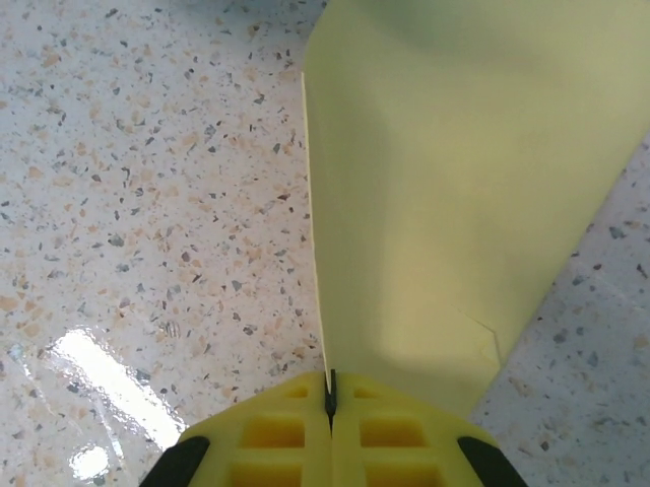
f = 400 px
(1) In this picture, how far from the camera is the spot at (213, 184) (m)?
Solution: around 0.115 m
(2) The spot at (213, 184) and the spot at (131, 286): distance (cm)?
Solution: around 3.6 cm
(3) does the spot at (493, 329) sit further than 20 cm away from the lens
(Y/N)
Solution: N
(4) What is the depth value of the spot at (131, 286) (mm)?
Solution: around 108 mm
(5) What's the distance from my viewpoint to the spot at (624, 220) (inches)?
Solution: around 4.4 in
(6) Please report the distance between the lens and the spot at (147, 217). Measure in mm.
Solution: around 113 mm
